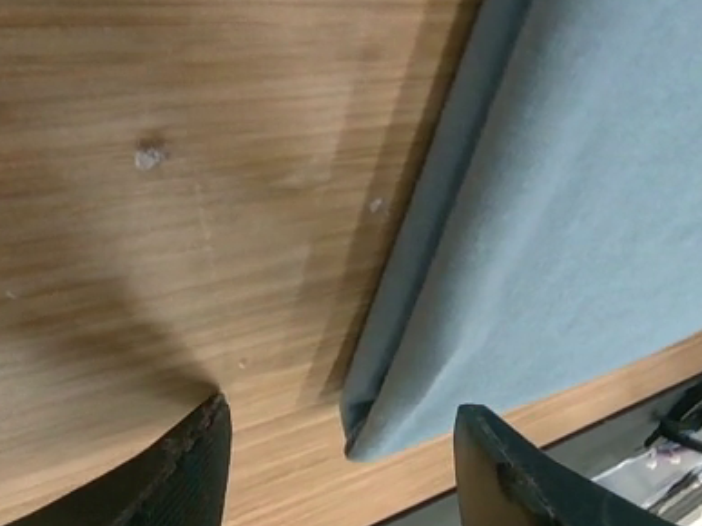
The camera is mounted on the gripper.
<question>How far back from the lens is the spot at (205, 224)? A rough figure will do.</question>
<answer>Approximately 11 centimeters.</answer>
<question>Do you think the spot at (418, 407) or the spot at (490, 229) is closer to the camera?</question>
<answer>The spot at (490, 229).</answer>
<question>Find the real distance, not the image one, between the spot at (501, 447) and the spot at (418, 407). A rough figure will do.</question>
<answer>Approximately 5 centimeters.</answer>
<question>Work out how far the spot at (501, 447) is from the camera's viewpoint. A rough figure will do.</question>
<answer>Approximately 11 centimeters.</answer>
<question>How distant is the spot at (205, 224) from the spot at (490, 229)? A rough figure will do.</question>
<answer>Approximately 5 centimeters.</answer>
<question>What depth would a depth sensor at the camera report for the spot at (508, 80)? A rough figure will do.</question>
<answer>Approximately 10 centimeters.</answer>
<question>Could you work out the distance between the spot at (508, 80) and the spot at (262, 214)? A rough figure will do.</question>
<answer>Approximately 4 centimeters.</answer>
